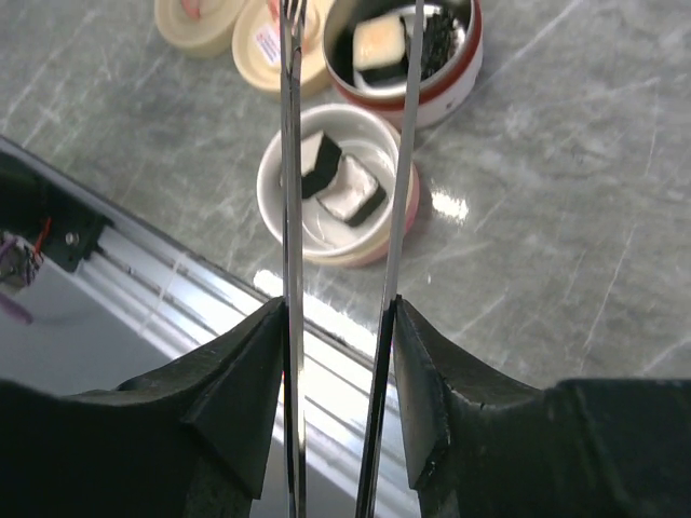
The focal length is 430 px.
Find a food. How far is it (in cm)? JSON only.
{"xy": [356, 194], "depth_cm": 30.6}
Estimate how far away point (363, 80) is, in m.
0.34
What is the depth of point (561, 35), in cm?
31.1
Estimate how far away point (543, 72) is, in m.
0.31
